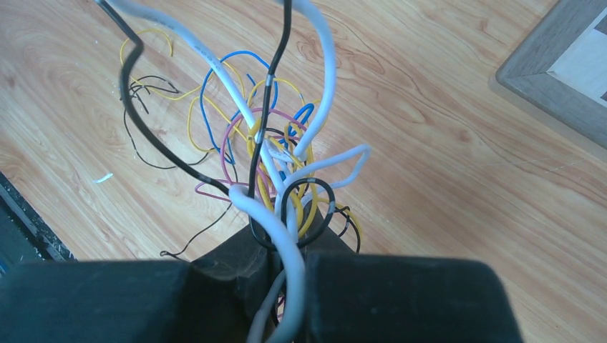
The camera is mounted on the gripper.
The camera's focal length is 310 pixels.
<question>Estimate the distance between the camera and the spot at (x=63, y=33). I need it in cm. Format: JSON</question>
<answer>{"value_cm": 37.6}</answer>
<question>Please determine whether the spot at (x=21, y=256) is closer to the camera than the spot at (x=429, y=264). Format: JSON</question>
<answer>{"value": false}</answer>
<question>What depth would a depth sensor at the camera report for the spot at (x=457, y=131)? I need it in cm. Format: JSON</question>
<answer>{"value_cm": 23.6}</answer>
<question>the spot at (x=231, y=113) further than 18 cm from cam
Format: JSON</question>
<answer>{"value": true}</answer>
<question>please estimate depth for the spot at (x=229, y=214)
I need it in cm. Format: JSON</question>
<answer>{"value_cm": 30.5}</answer>
